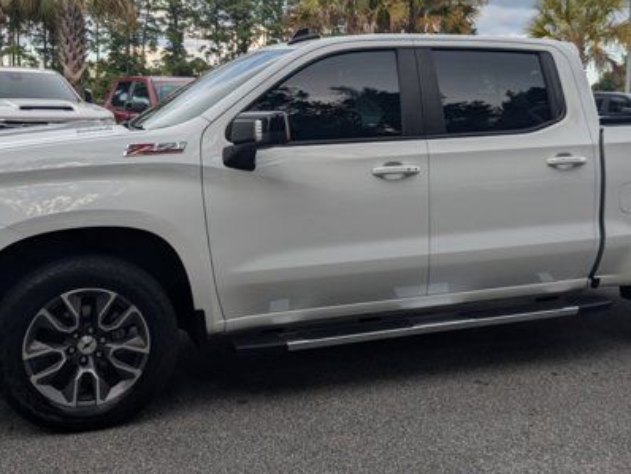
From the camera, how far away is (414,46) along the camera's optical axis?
178 inches

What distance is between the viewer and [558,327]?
576cm

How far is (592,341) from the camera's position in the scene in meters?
5.38

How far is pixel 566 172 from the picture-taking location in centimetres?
462

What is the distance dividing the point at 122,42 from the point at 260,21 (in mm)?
11080

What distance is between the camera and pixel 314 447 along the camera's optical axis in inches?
148

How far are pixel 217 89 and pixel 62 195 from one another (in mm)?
1100

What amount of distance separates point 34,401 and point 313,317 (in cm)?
140

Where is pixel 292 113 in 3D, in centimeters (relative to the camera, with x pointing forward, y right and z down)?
(425, -12, -64)

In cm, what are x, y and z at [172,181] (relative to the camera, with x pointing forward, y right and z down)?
(398, -69, -27)

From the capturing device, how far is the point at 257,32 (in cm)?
6483

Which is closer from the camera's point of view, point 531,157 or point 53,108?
point 531,157

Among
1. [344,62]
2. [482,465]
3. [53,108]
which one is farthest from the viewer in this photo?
[53,108]

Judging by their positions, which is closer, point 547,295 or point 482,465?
point 482,465

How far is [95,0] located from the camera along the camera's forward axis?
849 inches

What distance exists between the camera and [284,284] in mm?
4207

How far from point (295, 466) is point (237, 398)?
0.92 meters

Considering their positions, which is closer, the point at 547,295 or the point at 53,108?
the point at 547,295

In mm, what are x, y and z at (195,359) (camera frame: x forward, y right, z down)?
(5144, -733, 748)

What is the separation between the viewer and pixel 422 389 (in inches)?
177

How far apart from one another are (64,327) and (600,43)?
76.6 ft

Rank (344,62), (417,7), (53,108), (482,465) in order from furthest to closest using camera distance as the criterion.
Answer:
(417,7), (53,108), (344,62), (482,465)

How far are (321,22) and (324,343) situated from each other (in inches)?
780
